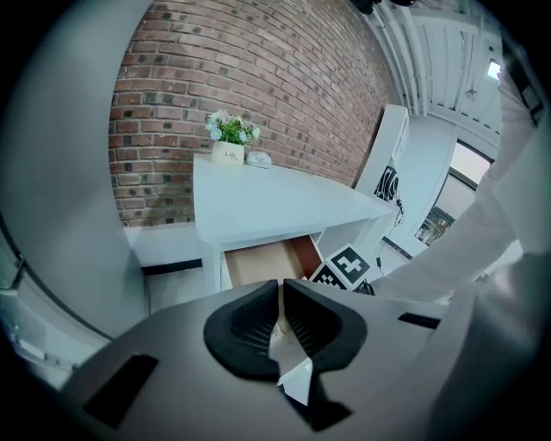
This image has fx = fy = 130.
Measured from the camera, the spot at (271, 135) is 0.66 m away.
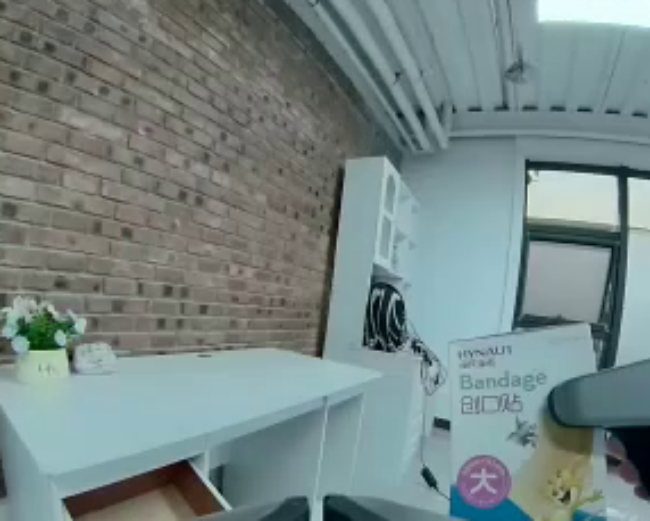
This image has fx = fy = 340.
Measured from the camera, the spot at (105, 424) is 0.47 m away.
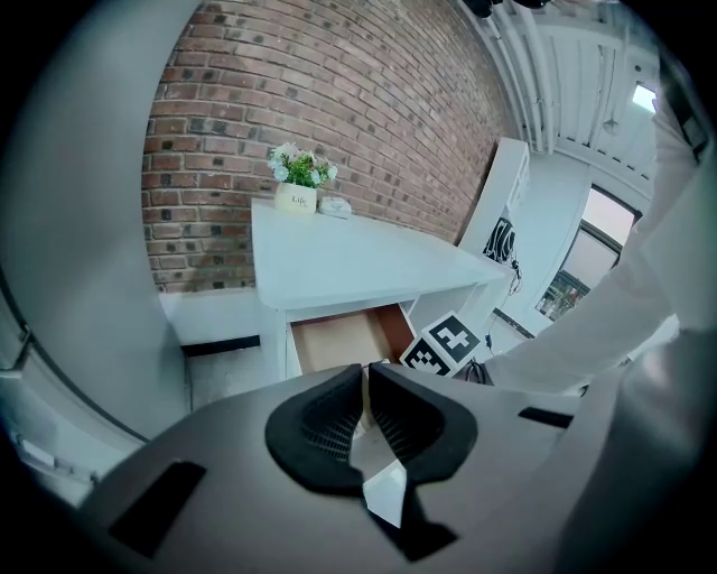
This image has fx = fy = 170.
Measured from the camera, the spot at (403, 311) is 0.43 m away.
